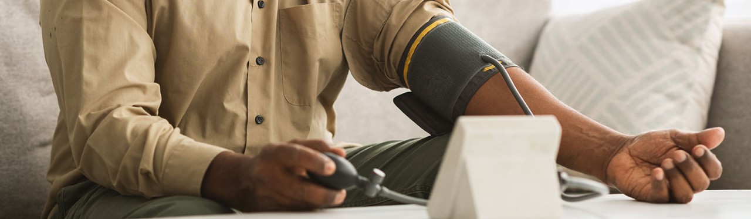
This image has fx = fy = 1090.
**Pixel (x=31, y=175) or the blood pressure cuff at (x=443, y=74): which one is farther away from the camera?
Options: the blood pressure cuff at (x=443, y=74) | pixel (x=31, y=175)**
pixel (x=31, y=175)

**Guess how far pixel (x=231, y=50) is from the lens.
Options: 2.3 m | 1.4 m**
1.4 m

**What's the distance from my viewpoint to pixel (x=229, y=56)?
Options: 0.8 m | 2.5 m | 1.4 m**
1.4 m

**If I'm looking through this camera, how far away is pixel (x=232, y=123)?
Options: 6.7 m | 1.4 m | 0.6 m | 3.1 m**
1.4 m

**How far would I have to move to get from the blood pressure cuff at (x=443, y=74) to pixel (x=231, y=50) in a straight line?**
0.3 m

